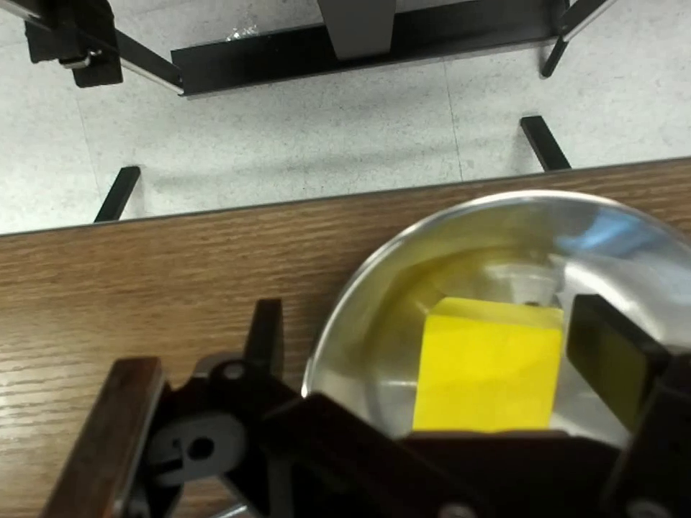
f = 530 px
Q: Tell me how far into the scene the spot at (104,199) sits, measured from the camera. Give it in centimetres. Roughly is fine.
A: 90 centimetres.
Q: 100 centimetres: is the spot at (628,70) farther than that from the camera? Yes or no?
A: No.
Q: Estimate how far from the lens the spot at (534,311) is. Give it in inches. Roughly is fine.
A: 7 inches.
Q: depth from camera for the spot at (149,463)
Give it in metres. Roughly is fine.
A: 0.09 metres.
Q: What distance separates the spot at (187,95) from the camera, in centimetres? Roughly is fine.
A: 84 centimetres.
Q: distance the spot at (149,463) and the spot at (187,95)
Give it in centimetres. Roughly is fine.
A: 84 centimetres.
